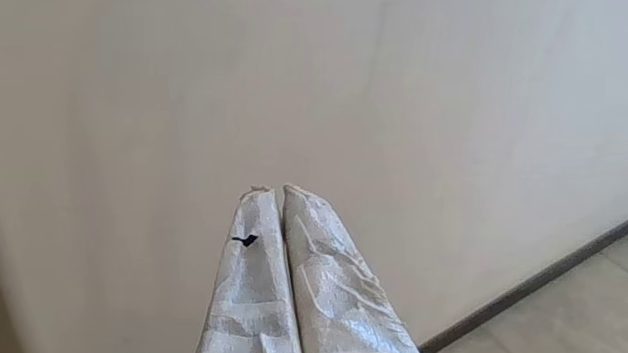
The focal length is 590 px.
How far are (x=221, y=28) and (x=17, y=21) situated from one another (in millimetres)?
142

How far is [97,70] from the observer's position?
0.38 metres

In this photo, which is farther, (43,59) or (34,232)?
(34,232)

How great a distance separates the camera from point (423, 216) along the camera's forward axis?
2.595 feet

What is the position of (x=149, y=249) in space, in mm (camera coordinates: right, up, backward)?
(-143, -63, -499)

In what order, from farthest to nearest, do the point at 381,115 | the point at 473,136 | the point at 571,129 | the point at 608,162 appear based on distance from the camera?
the point at 608,162 > the point at 571,129 > the point at 473,136 > the point at 381,115

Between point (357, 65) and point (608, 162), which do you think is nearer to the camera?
point (357, 65)

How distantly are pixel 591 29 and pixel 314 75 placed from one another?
42.9 cm

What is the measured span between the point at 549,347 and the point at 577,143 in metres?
0.44

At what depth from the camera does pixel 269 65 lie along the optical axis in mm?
475

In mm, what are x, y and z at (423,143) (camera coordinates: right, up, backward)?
(118, 35, -686)

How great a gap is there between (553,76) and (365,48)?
356 millimetres

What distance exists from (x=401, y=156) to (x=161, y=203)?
29.6cm

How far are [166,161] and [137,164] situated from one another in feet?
0.08

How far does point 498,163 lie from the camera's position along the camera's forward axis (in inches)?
32.88

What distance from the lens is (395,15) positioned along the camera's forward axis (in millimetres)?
538

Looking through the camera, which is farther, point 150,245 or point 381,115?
point 381,115

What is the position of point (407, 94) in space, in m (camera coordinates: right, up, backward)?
(0.090, 0.079, -0.614)

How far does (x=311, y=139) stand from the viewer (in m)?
0.56

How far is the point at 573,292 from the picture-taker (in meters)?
1.32

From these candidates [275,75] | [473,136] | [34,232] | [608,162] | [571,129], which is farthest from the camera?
[608,162]

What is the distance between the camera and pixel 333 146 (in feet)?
1.91

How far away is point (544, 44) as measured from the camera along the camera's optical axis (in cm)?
72.9
